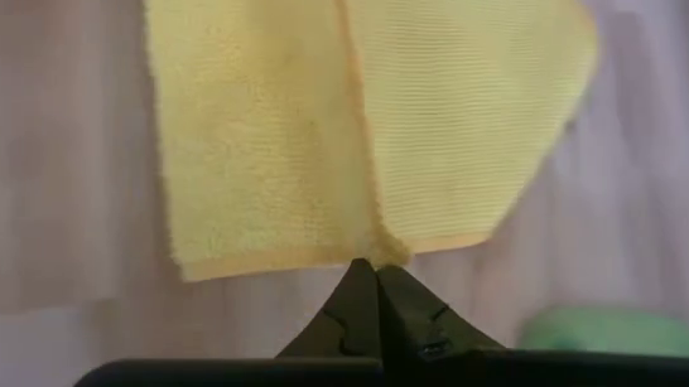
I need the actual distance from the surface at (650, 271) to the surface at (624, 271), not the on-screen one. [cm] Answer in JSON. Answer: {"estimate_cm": 2.1}
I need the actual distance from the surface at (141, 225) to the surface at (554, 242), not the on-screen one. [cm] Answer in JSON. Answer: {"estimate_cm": 18.1}
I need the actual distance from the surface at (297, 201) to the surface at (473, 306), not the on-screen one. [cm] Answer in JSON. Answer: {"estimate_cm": 9.0}
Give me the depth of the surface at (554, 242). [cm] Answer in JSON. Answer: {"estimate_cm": 19.9}
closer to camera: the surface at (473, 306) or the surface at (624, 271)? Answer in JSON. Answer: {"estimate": "surface at (473, 306)"}
